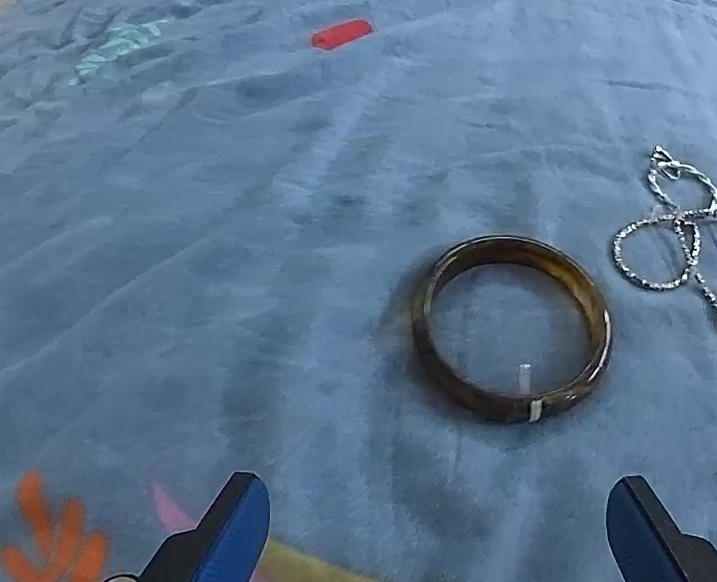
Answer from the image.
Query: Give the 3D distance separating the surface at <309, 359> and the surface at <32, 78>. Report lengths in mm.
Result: Around 382 mm.
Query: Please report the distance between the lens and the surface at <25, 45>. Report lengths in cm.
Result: Around 43.3 cm.
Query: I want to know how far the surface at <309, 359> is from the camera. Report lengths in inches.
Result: Around 7.5 in.
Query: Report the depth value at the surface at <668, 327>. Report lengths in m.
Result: Around 0.191 m.
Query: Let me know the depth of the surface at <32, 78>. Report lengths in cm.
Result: Around 37.4 cm.
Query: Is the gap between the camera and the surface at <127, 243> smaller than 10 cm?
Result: No.
